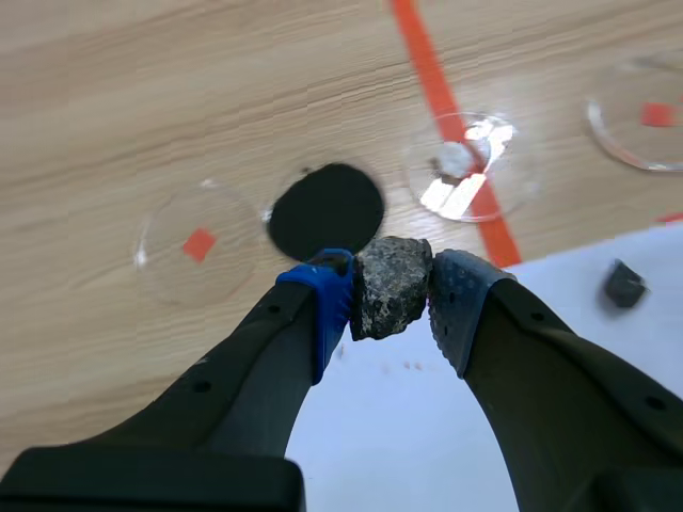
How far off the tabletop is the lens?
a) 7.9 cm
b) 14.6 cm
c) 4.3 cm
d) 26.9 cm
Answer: d
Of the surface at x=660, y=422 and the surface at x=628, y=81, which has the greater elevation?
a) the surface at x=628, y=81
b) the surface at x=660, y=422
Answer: b
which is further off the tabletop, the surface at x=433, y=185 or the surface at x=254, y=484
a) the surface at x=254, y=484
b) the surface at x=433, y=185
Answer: a
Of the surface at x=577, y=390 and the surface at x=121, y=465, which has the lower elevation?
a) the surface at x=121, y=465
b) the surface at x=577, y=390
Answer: b
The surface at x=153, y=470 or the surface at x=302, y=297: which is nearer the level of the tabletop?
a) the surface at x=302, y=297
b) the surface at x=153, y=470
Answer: a
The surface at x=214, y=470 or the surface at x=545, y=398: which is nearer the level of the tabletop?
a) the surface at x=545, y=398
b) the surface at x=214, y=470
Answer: a
